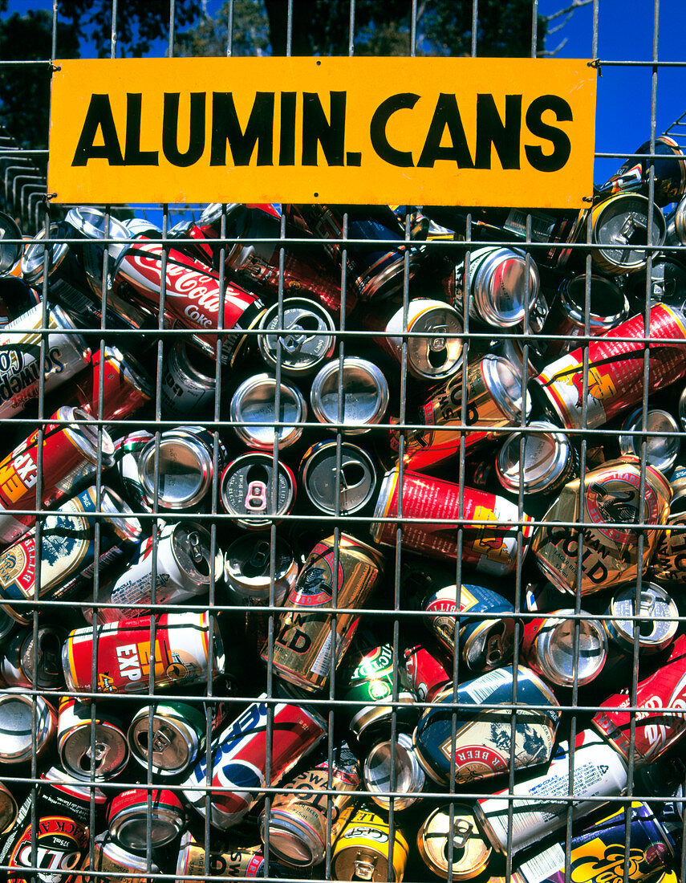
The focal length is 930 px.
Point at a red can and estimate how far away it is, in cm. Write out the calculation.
Location: (449, 519)
Edges: (377, 502), (527, 539)
Apparent size = √((527 − 377)² + (539 − 502)²) = 154 px
Actual size ≈ 12.6 cm
Depth = focal length × actual size ÷ apparent size = 930 × 12.6 ÷ 154 = 76.1 cm
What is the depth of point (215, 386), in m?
0.800
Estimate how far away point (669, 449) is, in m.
0.814
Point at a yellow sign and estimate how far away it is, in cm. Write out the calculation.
Location: (322, 132)
Edges: (53, 128), (591, 132)
Apparent size = √((591 − 53)² + (132 − 128)²) = 538 px
Actual size ≈ 42.7 cm
Depth = focal length × actual size ÷ apparent size = 930 × 42.7 ÷ 538 = 73.8 cm
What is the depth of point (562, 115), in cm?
73.7
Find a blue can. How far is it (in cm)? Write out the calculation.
Location: (487, 726)
Edges: (416, 753), (556, 700)
Apparent size = √((556 − 416)² + (753 − 700)²) = 150 px
Actual size ≈ 11.8 cm
Depth = focal length × actual size ÷ apparent size = 930 × 11.8 ÷ 150 = 73.2 cm
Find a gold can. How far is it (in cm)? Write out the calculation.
Location: (317, 612)
Edges: (290, 681), (358, 540)
Apparent size = √((358 − 290)² + (681 − 540)²) = 157 px
Actual size ≈ 12.6 cm
Depth = focal length × actual size ÷ apparent size = 930 × 12.6 ÷ 157 = 74.6 cm
